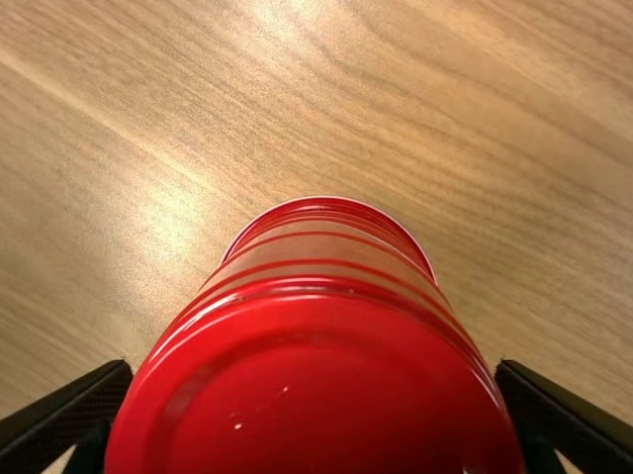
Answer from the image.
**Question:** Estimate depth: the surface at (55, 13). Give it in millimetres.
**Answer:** 165 millimetres.

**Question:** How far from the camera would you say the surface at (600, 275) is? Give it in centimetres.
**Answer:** 16 centimetres.

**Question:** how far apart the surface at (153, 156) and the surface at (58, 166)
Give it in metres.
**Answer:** 0.04 metres.

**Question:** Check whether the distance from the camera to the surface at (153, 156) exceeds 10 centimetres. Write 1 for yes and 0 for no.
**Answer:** 1

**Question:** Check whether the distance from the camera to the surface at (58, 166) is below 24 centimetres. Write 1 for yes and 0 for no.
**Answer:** 1

